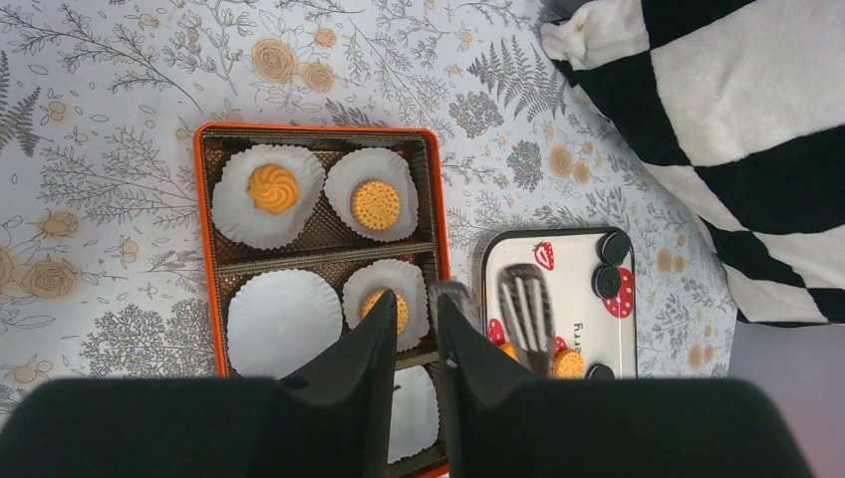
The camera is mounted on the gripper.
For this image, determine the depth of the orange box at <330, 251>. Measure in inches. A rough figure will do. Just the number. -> 15
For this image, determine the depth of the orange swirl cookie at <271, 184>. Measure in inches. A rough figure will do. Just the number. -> 14
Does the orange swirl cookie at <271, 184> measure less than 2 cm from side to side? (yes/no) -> no
